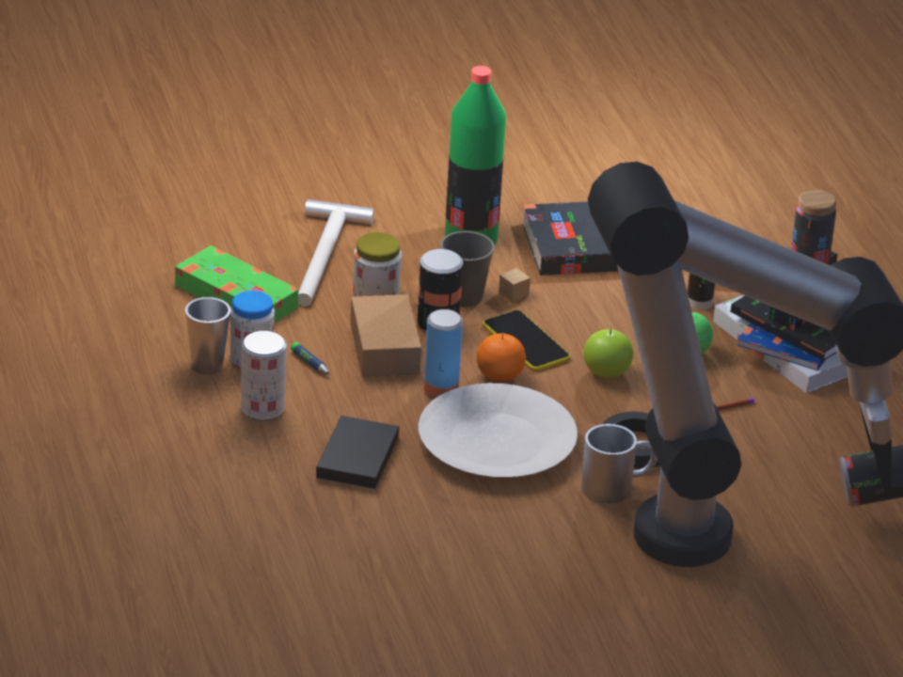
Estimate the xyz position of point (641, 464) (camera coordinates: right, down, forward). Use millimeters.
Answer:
(279, 186, 4732)

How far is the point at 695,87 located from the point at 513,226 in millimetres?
585

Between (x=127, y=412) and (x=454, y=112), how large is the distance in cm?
74.2

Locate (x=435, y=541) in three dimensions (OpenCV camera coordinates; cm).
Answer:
(-2.3, 28.8, 457.0)

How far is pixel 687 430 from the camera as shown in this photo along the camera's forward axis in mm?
4441

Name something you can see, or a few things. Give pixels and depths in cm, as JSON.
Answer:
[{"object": "cup", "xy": [473, 262], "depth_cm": 500.9}]

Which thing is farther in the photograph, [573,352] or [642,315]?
[573,352]

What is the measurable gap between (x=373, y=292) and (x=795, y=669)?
3.372ft

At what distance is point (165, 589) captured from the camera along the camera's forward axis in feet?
14.605

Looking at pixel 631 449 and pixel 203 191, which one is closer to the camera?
pixel 631 449

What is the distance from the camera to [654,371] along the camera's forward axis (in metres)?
4.387

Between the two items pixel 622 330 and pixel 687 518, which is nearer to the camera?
pixel 687 518

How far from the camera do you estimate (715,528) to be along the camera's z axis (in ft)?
14.987

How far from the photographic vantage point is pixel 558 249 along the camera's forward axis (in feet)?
16.915

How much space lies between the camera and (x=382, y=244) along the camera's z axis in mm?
5024

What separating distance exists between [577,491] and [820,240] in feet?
1.869

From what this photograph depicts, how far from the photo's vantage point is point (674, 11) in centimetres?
591.0

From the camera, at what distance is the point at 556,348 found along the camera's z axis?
4.971 m
